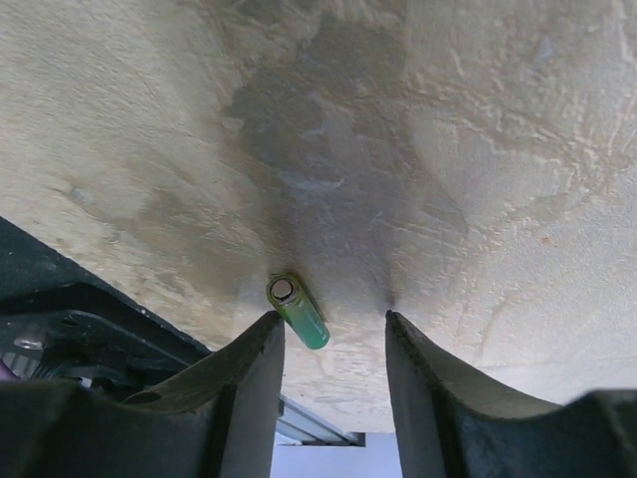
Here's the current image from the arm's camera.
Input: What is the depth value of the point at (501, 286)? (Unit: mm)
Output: 130 millimetres
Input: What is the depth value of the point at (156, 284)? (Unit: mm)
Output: 143 millimetres
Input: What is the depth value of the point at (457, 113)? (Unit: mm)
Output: 74 millimetres
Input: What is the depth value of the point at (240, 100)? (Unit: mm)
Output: 75 millimetres
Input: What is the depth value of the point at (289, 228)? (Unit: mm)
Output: 109 millimetres
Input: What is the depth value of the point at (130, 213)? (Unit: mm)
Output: 108 millimetres
